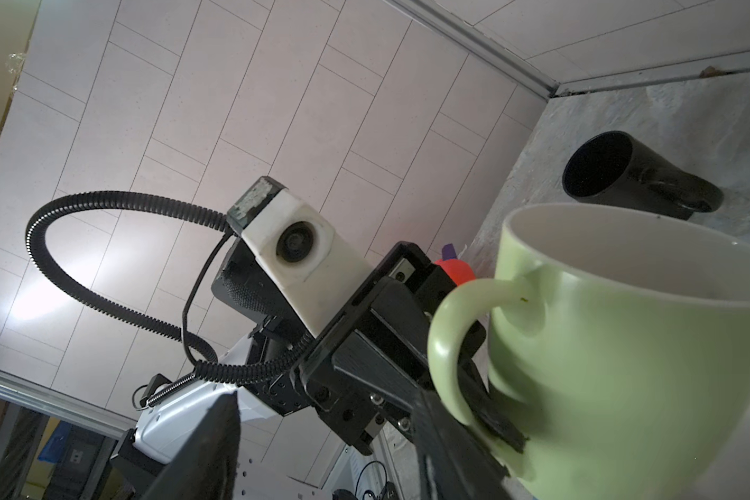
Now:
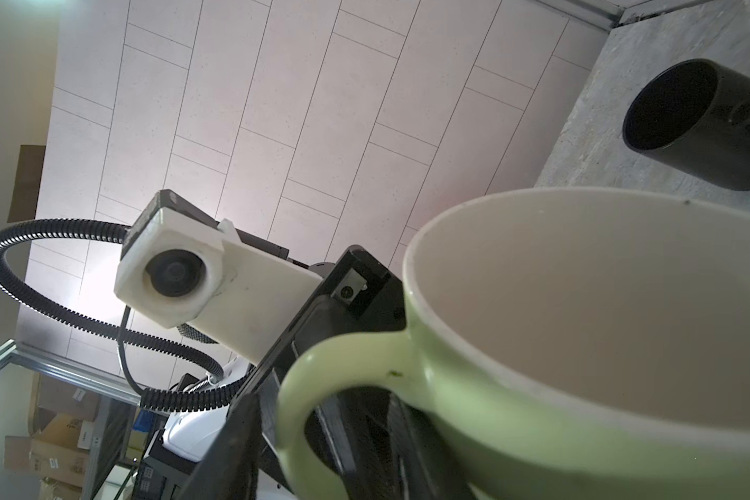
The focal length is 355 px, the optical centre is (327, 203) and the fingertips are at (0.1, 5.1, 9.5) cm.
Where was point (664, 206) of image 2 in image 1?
[645, 220]
